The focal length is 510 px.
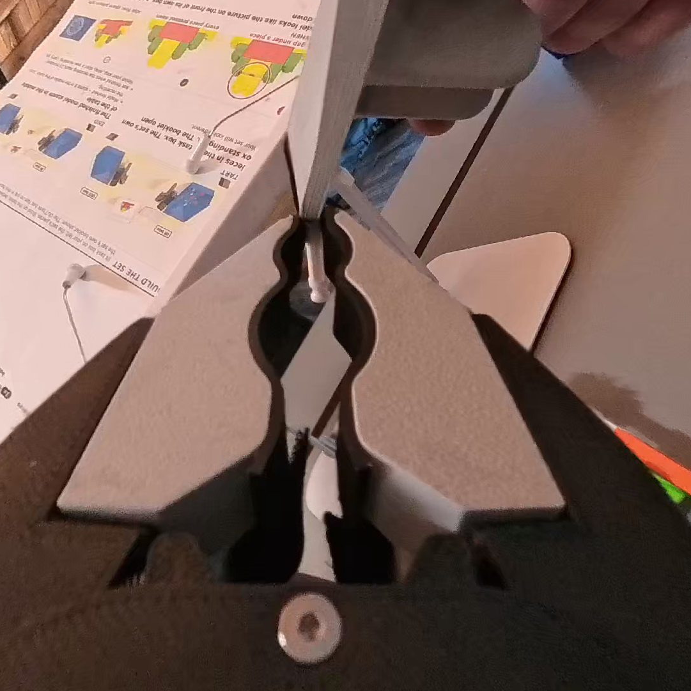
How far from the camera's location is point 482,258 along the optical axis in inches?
14.83

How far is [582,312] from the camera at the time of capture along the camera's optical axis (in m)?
0.276

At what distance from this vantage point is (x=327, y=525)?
1.199 feet

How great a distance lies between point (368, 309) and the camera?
96 millimetres

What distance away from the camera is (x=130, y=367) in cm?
8.4

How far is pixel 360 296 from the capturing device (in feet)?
0.327

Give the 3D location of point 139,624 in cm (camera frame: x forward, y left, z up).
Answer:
(5.3, 2.0, -2.6)

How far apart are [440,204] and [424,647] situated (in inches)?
19.43

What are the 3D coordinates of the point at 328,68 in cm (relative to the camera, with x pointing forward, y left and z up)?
(11.6, 0.4, 6.8)

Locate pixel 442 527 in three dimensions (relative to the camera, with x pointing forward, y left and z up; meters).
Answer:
(0.068, -0.012, -0.021)

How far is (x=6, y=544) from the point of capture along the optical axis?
2.43 inches

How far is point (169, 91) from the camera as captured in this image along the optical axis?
1.042ft

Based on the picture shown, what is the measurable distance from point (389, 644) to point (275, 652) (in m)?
0.011

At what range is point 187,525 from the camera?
0.220 ft
